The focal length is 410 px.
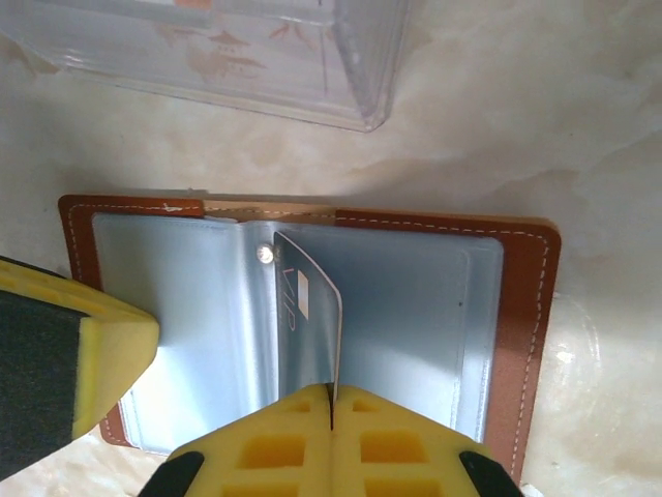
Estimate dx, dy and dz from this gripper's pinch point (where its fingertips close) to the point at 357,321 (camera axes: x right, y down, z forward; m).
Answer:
(0.007, -0.014, 0.032)

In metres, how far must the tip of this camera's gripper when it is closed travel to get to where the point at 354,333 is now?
0.04

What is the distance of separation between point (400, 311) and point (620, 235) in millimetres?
60

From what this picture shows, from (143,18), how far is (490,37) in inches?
3.80

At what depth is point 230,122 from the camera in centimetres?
12.1

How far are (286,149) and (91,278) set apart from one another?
3.53 inches

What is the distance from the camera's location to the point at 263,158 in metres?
0.12

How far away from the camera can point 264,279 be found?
0.423ft

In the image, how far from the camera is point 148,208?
0.443 feet

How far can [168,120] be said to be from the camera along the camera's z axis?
12.7 cm

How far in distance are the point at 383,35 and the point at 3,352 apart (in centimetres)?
12.1

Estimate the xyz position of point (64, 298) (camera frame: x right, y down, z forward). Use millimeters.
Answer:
(-79, 14, 119)

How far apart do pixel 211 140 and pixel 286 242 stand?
3.9cm

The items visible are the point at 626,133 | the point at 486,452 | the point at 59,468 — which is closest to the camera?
the point at 486,452

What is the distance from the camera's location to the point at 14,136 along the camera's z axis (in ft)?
0.48

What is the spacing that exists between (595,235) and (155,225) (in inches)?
5.12

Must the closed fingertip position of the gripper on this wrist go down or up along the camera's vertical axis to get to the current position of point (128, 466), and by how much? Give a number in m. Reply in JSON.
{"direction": "down", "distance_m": 0.061}

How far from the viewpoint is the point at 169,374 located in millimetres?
150

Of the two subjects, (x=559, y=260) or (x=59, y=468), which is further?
(x=59, y=468)

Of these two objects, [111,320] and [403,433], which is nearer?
[403,433]

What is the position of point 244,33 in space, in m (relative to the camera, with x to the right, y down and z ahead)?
(-0.024, -0.061, 0.112)

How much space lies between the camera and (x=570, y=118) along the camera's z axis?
0.317 feet

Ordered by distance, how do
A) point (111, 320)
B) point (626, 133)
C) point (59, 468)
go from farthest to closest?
point (59, 468) > point (111, 320) > point (626, 133)

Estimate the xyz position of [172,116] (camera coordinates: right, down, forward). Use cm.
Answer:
(-4.9, -4.2, 12.6)

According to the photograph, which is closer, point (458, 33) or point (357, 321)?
point (458, 33)

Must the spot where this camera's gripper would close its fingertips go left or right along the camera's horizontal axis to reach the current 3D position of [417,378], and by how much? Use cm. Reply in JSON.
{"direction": "right", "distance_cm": 2.6}

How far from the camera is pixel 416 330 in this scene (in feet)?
0.40
